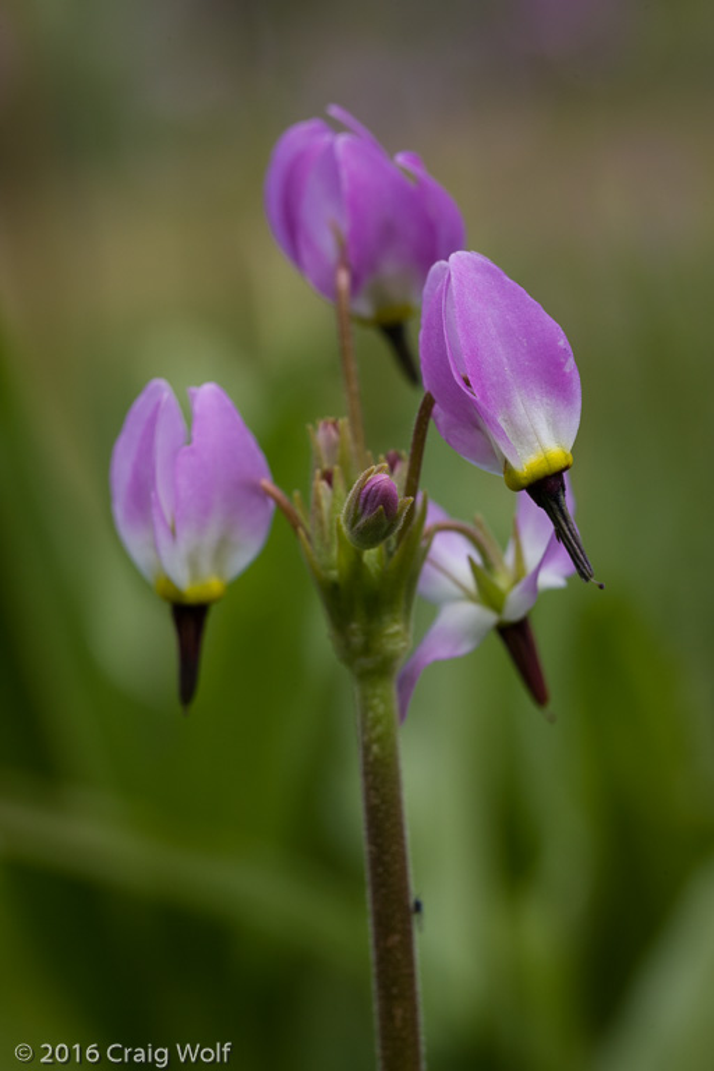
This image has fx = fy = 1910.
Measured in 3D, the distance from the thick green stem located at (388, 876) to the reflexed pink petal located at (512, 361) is 3 centimeters.
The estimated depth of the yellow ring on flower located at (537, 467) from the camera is 12 centimeters.
